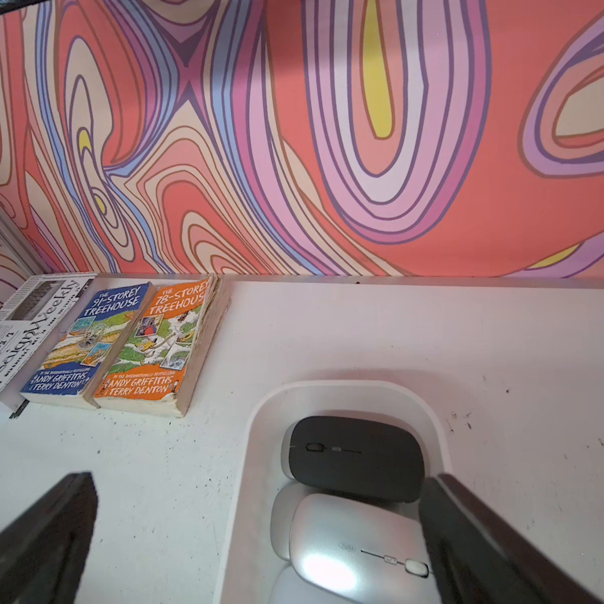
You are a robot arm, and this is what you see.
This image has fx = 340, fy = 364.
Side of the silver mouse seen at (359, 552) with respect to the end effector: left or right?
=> Right.
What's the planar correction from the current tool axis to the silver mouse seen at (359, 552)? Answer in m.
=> 0.067 metres right, 0.169 metres down.
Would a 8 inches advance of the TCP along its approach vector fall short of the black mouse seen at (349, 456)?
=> No.
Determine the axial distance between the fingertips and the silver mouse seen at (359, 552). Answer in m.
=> Around 0.079 metres.
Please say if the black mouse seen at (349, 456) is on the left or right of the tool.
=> Right.
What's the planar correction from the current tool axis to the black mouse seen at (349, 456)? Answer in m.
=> 0.069 metres right, 0.147 metres down.
